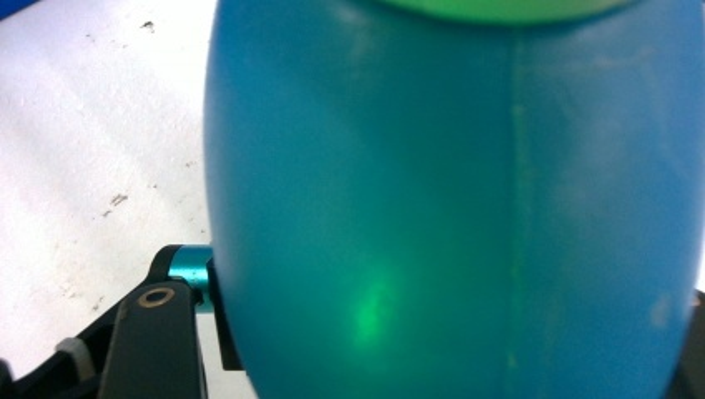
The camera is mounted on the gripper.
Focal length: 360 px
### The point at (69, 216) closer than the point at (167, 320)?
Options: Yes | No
No

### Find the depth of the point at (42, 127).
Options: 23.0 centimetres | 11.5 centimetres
23.0 centimetres

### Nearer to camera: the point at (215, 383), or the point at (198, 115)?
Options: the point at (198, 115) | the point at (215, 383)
the point at (215, 383)

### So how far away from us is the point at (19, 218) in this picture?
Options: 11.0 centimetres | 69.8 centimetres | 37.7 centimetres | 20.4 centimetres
20.4 centimetres

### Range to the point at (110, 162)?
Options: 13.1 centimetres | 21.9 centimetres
21.9 centimetres

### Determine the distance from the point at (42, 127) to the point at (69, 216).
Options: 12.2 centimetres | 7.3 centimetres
7.3 centimetres

